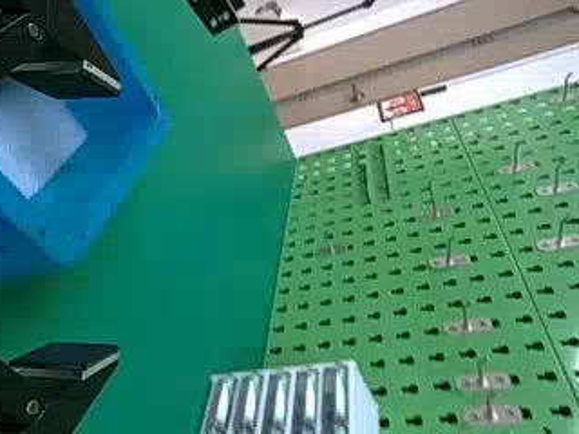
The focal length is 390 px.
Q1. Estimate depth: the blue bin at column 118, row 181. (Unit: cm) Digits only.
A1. 35.2

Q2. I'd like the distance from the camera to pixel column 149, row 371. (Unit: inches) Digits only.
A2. 18.8

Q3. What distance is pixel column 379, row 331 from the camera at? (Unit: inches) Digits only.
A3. 28.2

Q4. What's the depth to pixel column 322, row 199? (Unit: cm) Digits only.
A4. 109.4

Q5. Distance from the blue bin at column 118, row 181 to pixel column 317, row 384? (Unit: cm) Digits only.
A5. 35.8

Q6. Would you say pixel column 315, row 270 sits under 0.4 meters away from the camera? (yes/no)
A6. no

